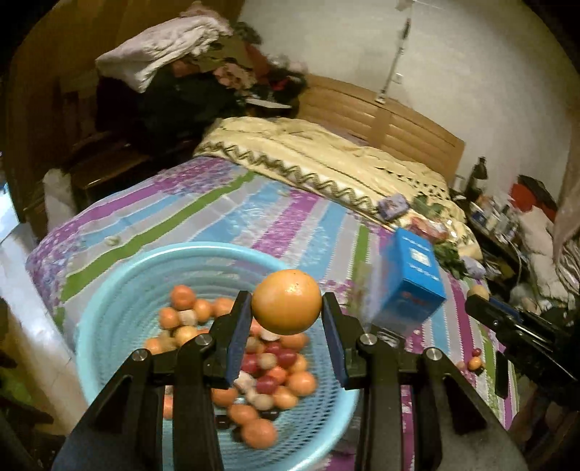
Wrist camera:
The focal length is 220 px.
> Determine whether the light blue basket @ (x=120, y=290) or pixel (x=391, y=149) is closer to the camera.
Between the light blue basket @ (x=120, y=290) and pixel (x=391, y=149), the one that comes first in depth is the light blue basket @ (x=120, y=290).
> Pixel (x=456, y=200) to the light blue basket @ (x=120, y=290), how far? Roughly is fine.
The segment joining pixel (x=456, y=200) and the light blue basket @ (x=120, y=290) has a length of 1.86 m.
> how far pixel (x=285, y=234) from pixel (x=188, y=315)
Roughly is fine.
Measured point to point, pixel (x=285, y=234) and pixel (x=188, y=315) are 0.35 m apart.
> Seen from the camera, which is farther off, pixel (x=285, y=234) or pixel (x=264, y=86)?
Between pixel (x=285, y=234) and pixel (x=264, y=86), the greater distance from the camera belongs to pixel (x=264, y=86).
